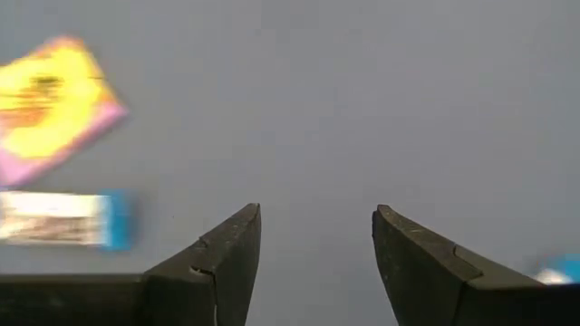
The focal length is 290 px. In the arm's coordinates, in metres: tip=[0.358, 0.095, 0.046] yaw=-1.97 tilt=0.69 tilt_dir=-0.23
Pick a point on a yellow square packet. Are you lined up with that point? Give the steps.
Yellow square packet: pixel (53, 103)
Spot straight below the gripper: (324, 229)
Gap right in the picture ≈ -0.169 m
Gap up in the picture ≈ 0.077 m
Picture right, in the arm's axes = (cos(yaw), sin(yaw)) = (cos(-1.97), sin(-1.97)) = (-0.389, -0.921)
Picture up, in the arm's axes = (-sin(yaw), cos(yaw)) = (0.921, -0.389)
Move = gap right · picture right + gap up · picture up = -0.169 · (-0.389, -0.921) + 0.077 · (0.921, -0.389) = (0.137, 0.126) m
Goal = tip + move = (0.358, 0.095) + (0.137, 0.126) = (0.495, 0.221) m
Length of the move = √(0.137² + 0.126²) = 0.186 m
Lined up (within 0.02 m)? 0.186 ≥ 0.02, so no
